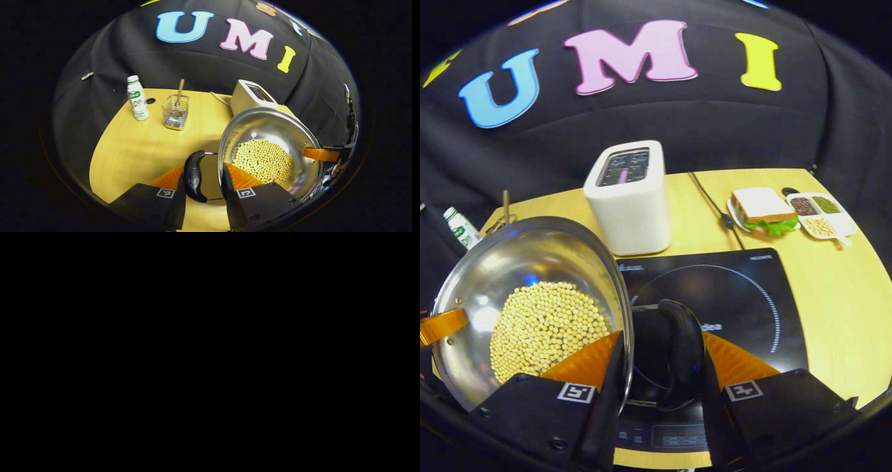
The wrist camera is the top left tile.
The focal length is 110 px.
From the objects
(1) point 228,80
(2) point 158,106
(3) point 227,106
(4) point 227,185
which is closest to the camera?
(4) point 227,185

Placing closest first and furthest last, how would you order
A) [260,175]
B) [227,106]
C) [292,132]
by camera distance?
[260,175] → [292,132] → [227,106]

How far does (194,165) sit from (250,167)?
13.0 cm

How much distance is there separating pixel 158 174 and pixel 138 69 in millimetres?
657

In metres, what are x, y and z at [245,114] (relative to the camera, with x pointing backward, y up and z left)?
(-0.180, 0.007, -0.074)

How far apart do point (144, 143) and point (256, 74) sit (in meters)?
0.79

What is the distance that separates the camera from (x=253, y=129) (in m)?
0.22

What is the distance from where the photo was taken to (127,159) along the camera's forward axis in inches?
8.90

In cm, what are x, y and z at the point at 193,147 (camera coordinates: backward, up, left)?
(-31.6, -10.8, 3.9)

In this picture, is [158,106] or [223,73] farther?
[223,73]

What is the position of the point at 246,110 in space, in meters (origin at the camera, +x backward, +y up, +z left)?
(-0.181, 0.015, -0.077)

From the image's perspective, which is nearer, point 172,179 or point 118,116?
point 172,179

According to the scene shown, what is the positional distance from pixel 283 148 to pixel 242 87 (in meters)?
0.31

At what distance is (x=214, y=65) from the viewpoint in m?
0.55

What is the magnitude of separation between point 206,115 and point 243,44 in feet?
1.80

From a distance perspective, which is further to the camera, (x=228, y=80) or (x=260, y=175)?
(x=228, y=80)

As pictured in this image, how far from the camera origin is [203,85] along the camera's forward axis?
0.66 m

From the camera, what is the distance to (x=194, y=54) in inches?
19.51

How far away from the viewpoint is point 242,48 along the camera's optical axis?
0.47m

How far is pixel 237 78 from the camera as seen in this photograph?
24.71 inches

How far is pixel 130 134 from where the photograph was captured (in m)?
0.30

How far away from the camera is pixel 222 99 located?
565mm

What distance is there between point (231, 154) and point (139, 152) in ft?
0.89
